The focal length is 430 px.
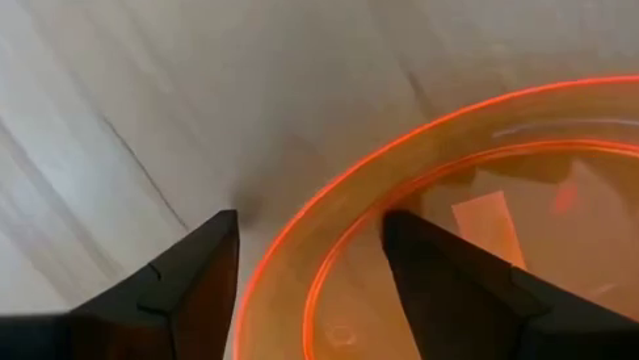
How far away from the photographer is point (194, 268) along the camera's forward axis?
0.07m

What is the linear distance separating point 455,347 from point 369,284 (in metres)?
0.03

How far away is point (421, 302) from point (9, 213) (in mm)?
102

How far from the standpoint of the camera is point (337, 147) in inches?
3.50

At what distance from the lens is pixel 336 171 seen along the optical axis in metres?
0.09

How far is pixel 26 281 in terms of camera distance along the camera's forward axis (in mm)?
109

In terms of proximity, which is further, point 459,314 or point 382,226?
point 382,226

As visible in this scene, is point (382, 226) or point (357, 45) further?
point (382, 226)

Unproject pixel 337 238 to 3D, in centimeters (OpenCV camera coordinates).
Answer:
(0.4, 1.4, 10.6)

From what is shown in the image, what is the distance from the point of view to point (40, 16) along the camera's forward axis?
7.8cm

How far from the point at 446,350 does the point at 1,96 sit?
0.11 m

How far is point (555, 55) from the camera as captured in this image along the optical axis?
0.260 ft

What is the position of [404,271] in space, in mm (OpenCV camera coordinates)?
(19, 21, 102)

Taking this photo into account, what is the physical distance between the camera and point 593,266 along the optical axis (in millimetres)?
106

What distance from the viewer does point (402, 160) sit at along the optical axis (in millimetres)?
95

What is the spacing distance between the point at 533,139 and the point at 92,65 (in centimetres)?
9.4

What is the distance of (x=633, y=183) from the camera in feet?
0.32

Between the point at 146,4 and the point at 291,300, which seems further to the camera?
the point at 291,300

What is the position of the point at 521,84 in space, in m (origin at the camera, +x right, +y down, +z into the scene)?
(0.038, -0.018, 0.082)

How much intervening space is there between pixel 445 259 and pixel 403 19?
4.6 cm
